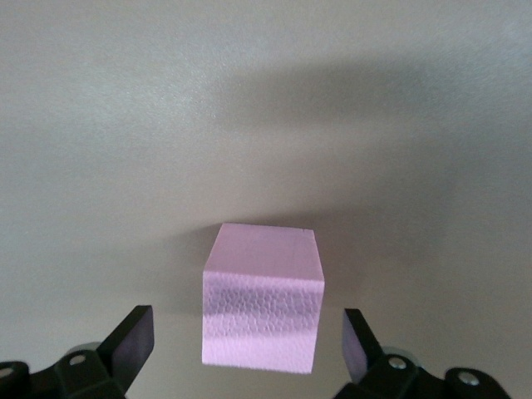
Question: Looking at the picture, what's the actual width of the pink block at [263, 274]?
Answer: 5.8 cm.

Question: What's the biggest dimension of the pink block at [263, 274]?
Answer: 8.3 cm.

Question: Could you estimate how far the pink block at [263, 274] is from the camera?
Answer: 15.6 cm.

